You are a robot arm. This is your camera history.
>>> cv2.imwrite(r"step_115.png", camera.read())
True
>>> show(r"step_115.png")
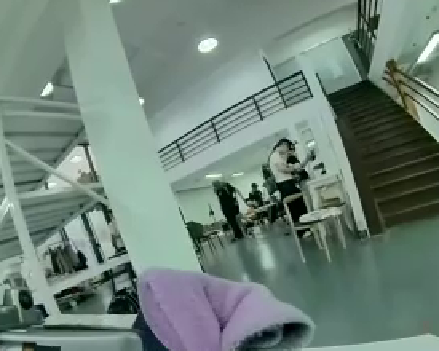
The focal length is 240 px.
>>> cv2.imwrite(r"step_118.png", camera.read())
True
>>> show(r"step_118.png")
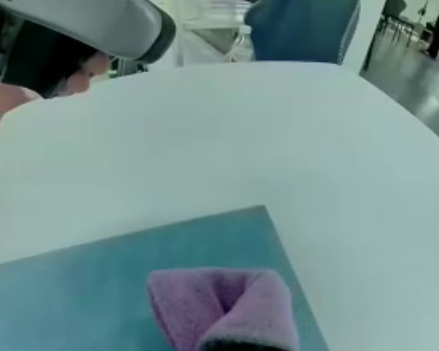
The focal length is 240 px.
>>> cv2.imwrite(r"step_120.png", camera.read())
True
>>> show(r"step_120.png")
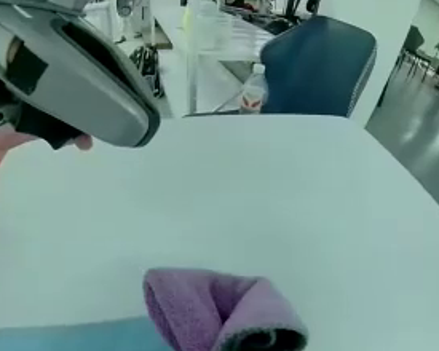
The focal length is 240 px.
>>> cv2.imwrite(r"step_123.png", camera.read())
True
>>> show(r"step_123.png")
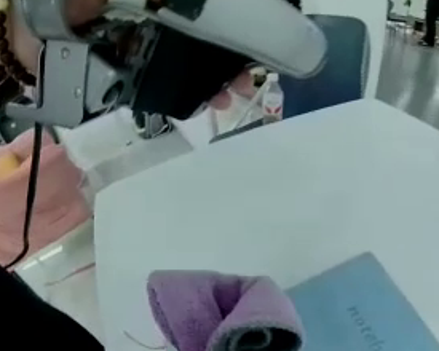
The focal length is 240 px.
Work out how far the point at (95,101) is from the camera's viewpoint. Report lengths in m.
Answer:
0.13
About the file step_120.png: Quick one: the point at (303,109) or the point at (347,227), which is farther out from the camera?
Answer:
point at (303,109)
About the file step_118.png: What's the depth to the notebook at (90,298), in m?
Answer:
0.12
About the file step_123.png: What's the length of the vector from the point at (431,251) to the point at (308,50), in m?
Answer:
0.24
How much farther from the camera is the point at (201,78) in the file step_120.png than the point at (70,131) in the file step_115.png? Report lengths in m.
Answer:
0.76
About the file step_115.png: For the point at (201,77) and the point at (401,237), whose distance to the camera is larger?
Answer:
point at (201,77)
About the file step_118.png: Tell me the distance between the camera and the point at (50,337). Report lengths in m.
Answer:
0.10
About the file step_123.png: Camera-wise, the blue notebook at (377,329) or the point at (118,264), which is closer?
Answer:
blue notebook at (377,329)
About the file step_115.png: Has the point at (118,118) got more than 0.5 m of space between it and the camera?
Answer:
Yes.
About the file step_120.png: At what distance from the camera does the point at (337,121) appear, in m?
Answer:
0.45
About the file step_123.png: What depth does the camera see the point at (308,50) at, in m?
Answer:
0.11
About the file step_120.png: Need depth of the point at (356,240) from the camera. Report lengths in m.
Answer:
0.23
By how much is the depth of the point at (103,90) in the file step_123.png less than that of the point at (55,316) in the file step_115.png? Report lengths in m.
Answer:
0.61
